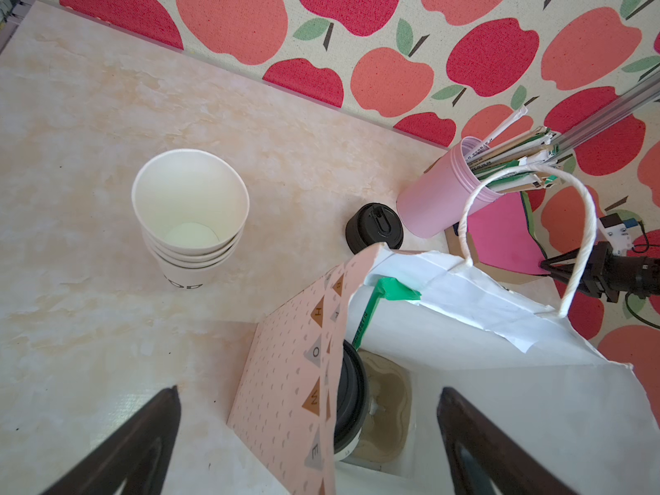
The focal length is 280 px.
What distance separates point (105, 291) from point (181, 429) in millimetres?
163

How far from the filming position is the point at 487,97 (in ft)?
2.18

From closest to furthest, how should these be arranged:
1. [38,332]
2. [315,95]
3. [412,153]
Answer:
1. [38,332]
2. [315,95]
3. [412,153]

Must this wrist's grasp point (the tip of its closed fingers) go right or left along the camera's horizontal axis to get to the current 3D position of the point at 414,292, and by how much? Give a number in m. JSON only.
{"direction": "right", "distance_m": 0.062}

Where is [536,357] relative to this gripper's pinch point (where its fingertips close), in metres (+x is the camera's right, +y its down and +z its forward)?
(0.173, 0.034, 0.143)

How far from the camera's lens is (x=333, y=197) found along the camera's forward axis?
1.636 ft

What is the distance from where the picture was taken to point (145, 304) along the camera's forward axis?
0.30 metres

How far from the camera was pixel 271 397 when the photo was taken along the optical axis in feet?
0.62

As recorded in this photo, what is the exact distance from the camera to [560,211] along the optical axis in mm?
805

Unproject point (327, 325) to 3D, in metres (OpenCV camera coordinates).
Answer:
(-0.002, 0.040, 0.154)

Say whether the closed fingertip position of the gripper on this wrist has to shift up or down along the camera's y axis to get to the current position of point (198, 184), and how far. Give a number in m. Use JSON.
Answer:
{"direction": "up", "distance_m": 0.106}

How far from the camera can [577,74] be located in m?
0.65

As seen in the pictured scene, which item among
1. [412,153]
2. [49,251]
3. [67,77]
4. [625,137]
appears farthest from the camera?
[625,137]

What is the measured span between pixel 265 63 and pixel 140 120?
0.27 meters

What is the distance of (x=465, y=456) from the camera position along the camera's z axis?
86 mm

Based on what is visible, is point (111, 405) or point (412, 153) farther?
point (412, 153)

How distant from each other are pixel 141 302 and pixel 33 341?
0.10m

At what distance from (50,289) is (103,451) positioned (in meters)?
0.32

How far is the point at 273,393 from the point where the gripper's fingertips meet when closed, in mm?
105

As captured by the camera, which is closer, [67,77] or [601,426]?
[601,426]

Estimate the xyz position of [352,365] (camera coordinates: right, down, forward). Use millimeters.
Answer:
(17, 87, 221)

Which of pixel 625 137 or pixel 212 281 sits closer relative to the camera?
pixel 212 281

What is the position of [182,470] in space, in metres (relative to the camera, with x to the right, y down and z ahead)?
(-0.149, 0.210, 0.271)

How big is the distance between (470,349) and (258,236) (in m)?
0.29

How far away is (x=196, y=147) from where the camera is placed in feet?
1.34

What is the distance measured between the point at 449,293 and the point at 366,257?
7.8 cm

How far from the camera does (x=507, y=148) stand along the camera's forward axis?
459 mm
